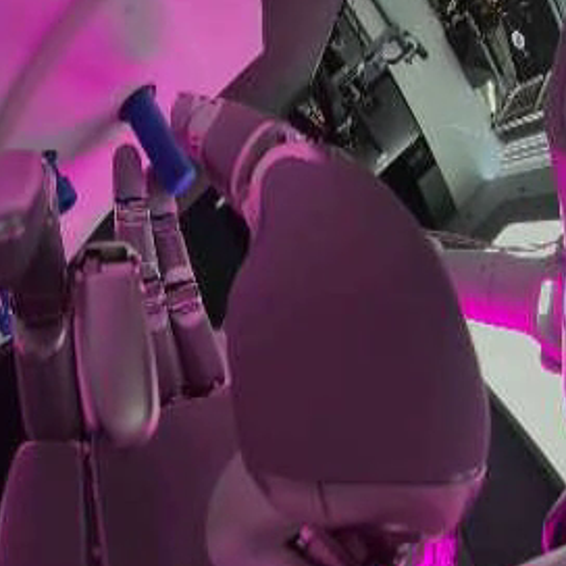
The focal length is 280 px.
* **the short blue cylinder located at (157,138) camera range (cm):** 10.9
